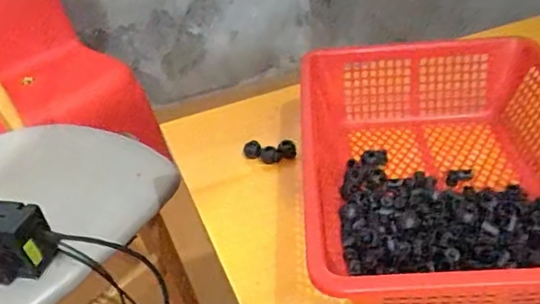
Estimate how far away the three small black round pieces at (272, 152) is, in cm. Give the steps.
Endpoints: (242, 152), (296, 151)
True size: about 5.2 cm
Size in pixels = sqrt((296 - 242)^2 + (152 - 151)^2) = 54 px
Focal length: about 510 px
Depth = focal length * true size / size in pixels = 510 * 5.2 / 54 = 49.1 cm
